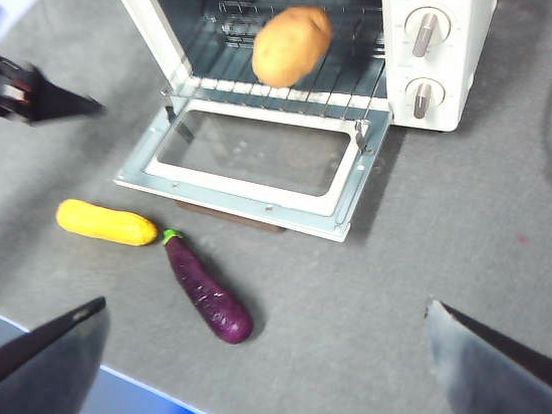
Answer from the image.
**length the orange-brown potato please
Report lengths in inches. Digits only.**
3.6

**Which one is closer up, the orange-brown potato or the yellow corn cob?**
orange-brown potato

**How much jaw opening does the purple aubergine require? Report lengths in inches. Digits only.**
1.3

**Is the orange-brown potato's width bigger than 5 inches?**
No.

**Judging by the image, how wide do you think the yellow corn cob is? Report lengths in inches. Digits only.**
1.4

